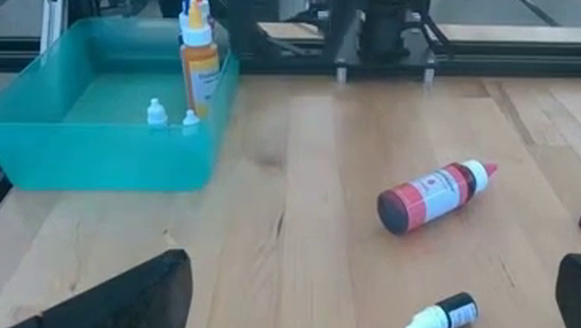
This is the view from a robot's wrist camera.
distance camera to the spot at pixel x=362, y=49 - 646 millimetres
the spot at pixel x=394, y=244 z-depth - 391 millimetres
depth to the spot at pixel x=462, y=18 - 3225 millimetres
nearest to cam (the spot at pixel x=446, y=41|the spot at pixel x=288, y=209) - the spot at pixel x=288, y=209
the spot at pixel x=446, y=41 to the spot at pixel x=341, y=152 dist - 266 millimetres
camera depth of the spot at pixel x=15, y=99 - 476 millimetres
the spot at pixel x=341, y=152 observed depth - 502 millimetres
